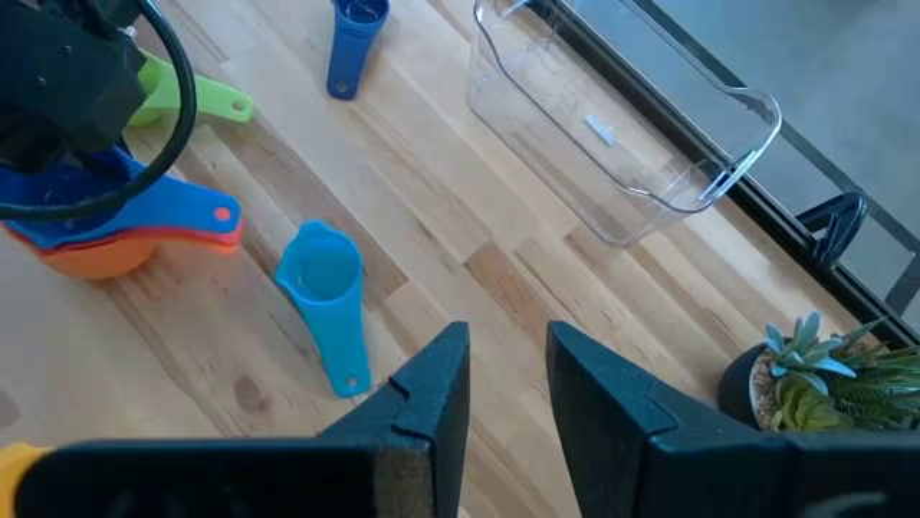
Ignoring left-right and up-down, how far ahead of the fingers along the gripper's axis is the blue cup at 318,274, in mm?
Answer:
The blue cup at 318,274: 257 mm.
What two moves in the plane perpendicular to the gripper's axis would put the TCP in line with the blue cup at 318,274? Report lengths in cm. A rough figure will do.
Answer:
Shift 13 cm left and 9 cm down.
